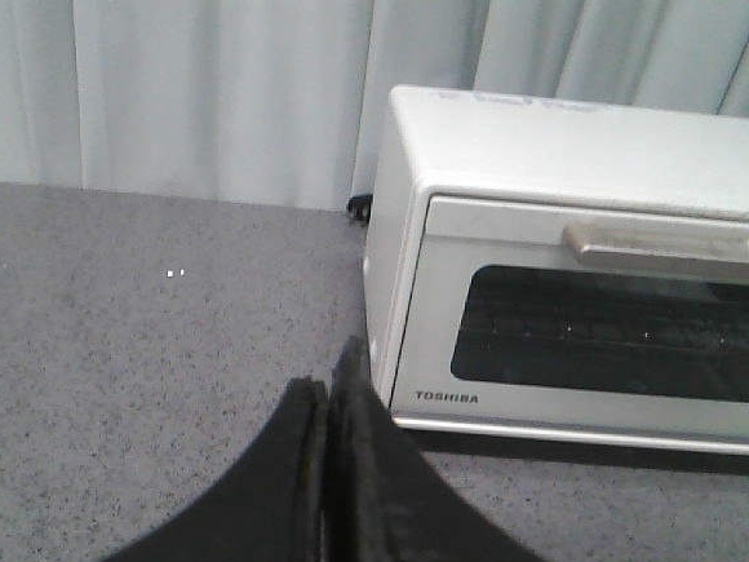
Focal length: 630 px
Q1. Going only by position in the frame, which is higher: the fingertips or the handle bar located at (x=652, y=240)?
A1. The handle bar located at (x=652, y=240) is higher in the frame.

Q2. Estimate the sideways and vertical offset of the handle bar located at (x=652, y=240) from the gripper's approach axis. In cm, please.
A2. Move the gripper 16.5 centimeters right and 2.2 centimeters down.

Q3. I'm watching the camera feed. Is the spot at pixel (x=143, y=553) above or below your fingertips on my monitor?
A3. In the picture, the spot at pixel (x=143, y=553) is below the fingertips.

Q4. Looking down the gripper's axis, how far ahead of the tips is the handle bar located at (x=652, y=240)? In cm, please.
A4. Approx. 21.5 centimeters.

